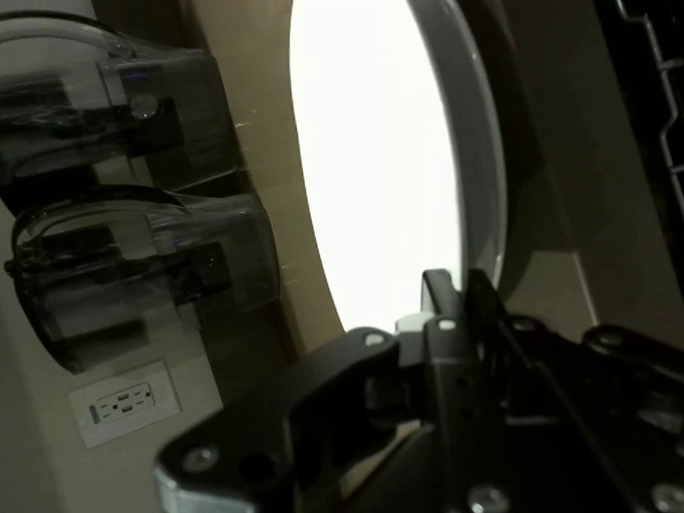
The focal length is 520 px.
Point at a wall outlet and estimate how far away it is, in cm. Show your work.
Location: (127, 401)
Opposite edges: (114, 376), (134, 429)
Span in pixels = sqrt((134 - 114)^2 + (429 - 376)^2) = 57 px
True span ≈ 7.7 cm
Depth = focal length * true span / span in pixels = 520 * 7.7 / 57 = 70.2 cm
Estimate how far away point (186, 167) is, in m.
0.643
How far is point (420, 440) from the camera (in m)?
0.092
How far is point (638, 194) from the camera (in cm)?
18.5
